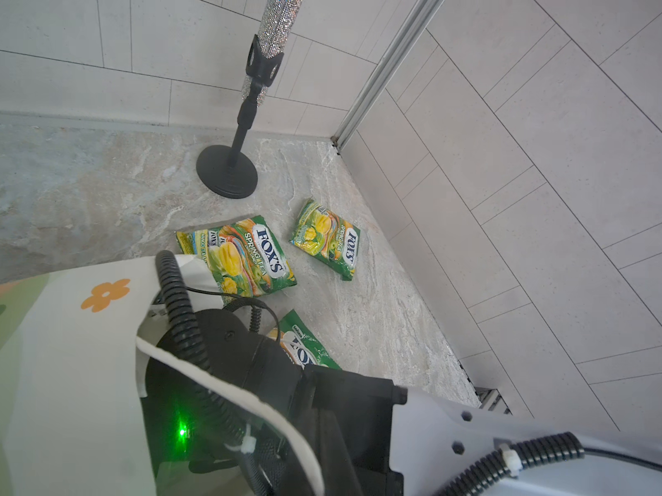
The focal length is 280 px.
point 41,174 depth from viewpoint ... 34.7 cm
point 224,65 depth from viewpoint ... 49.9 cm
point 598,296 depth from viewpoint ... 50.7 cm
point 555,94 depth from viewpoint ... 50.0 cm
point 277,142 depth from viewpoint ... 63.6 cm
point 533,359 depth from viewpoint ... 58.9 cm
